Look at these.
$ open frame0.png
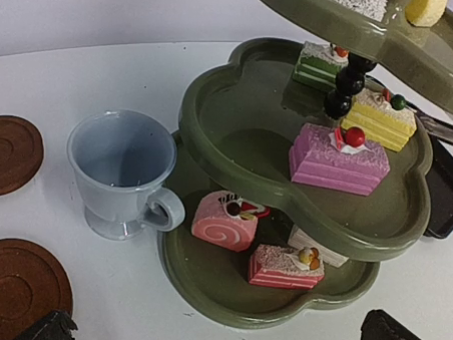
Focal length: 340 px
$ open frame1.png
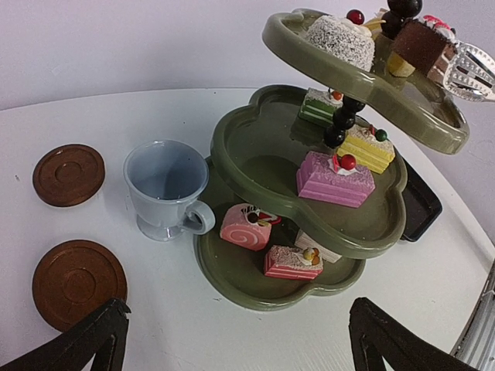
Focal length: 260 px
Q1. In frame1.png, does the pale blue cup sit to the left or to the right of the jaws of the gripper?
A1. left

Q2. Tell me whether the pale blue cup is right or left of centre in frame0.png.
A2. left

